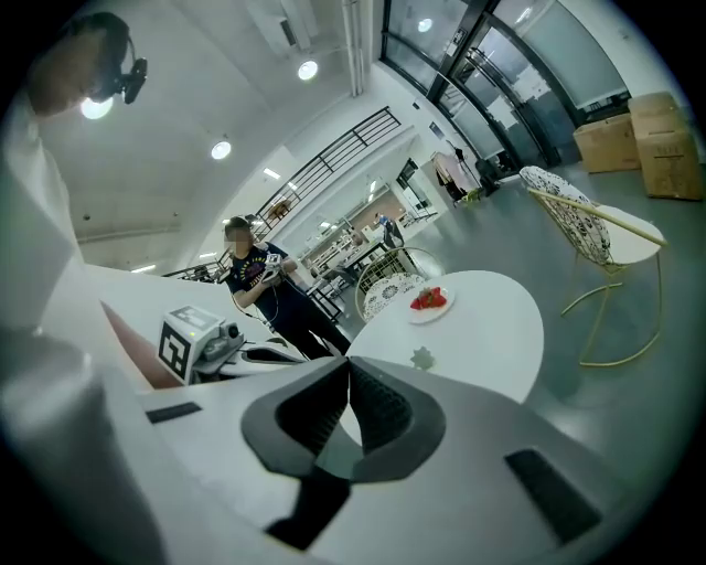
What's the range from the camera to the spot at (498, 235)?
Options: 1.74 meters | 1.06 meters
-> 1.74 meters
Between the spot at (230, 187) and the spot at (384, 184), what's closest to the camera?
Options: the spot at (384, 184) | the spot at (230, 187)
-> the spot at (230, 187)
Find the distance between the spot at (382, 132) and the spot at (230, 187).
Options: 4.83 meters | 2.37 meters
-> 4.83 meters
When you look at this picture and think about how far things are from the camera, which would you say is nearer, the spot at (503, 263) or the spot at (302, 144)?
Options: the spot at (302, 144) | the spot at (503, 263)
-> the spot at (503, 263)
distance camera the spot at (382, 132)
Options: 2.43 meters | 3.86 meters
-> 3.86 meters
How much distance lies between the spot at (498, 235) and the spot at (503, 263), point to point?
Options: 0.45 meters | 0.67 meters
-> 0.67 meters
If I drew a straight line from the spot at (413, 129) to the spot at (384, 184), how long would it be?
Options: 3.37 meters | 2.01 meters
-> 2.01 meters
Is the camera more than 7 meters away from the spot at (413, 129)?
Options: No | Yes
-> No
